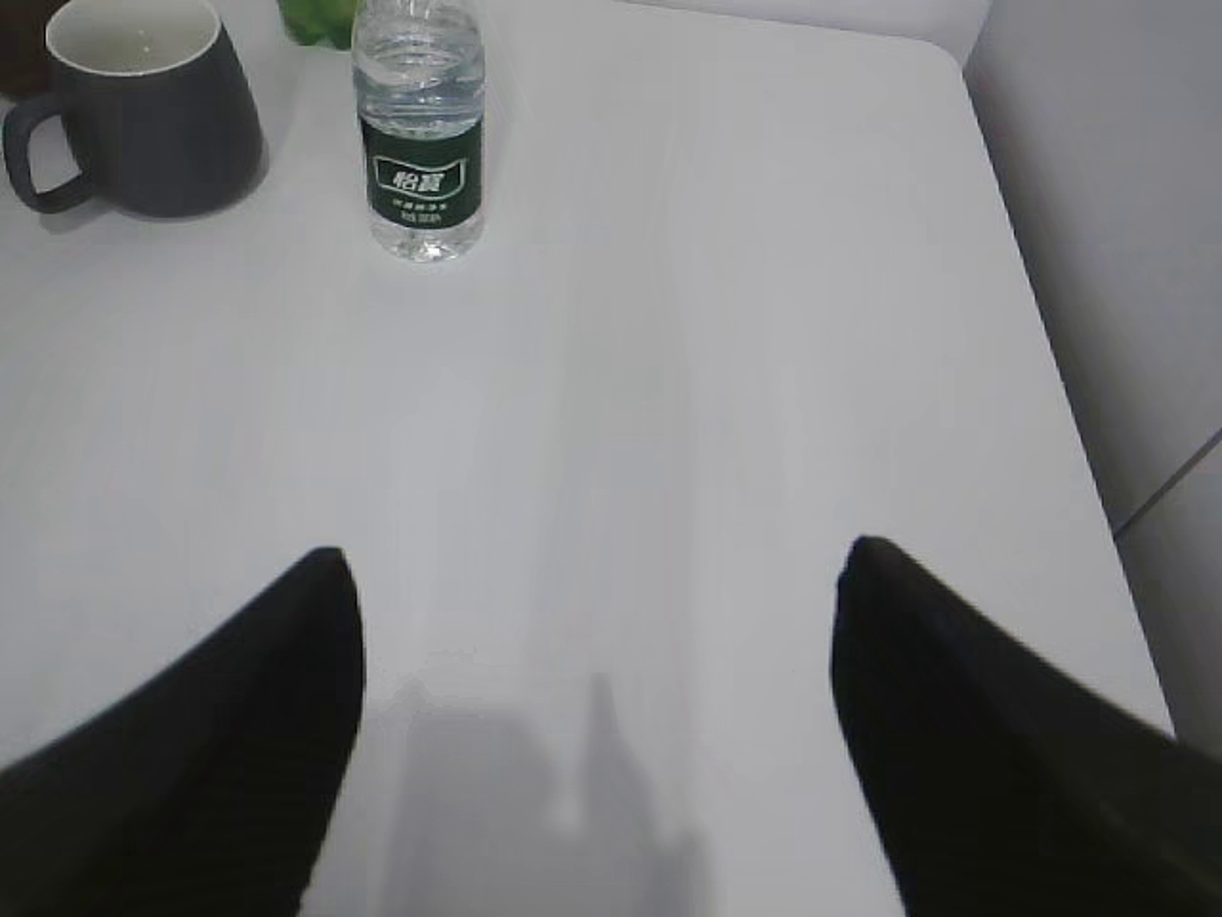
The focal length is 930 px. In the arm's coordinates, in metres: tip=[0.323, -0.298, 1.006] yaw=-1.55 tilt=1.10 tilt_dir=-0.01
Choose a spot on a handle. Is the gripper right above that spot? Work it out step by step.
Handle: at (31, 113)
Spot straight below the gripper: below the image
Offset right in the image ≈ -0.226 m
Offset up in the image ≈ 0.294 m
Image right, in the arm's axes = (cos(yaw), sin(yaw)) = (cos(-1.55), sin(-1.55)) = (0.021, -1.000)
Image up, in the arm's axes = (-sin(yaw), cos(yaw)) = (1.000, 0.021)
Move = offset right · image right + offset up · image up = -0.226 · (0.021, -1.000) + 0.294 · (1.000, 0.021) = (0.289, 0.232) m
Target = tip + move = (0.323, -0.298) + (0.289, 0.232) = (0.612, -0.066) m
Length of the move = √(0.289² + 0.232²) = 0.371 m
Lined up (within 0.02 m)? 0.371 ≥ 0.02, so no
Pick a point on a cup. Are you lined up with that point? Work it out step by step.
Cup: at (149, 90)
Spot straight below the gripper: below the image
Offset right in the image ≈ -0.180 m
Offset up in the image ≈ 0.304 m
Image right, in the arm's axes = (cos(yaw), sin(yaw)) = (cos(-1.55), sin(-1.55)) = (0.021, -1.000)
Image up, in the arm's axes = (-sin(yaw), cos(yaw)) = (1.000, 0.021)
Move = offset right · image right + offset up · image up = -0.180 · (0.021, -1.000) + 0.304 · (1.000, 0.021) = (0.300, 0.186) m
Target = tip + move = (0.323, -0.298) + (0.300, 0.186) = (0.623, -0.112) m
Length of the move = √(0.300² + 0.186²) = 0.353 m
Lined up (within 0.02 m)? 0.353 ≥ 0.02, so no
